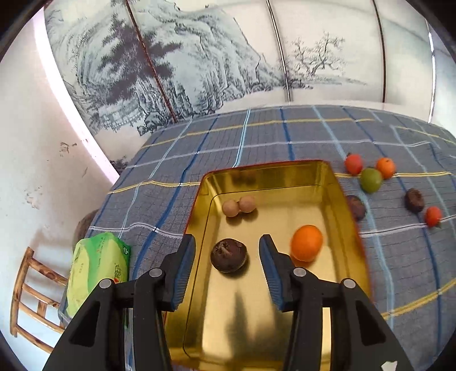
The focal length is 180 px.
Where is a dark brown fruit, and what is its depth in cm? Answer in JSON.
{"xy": [228, 254], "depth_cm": 17.4}
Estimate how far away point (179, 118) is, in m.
0.693
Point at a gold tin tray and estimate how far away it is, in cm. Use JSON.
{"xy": [342, 200], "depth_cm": 16.4}
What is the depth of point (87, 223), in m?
0.706
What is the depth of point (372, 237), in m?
0.159
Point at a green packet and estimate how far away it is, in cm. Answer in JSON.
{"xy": [97, 271], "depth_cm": 16.3}
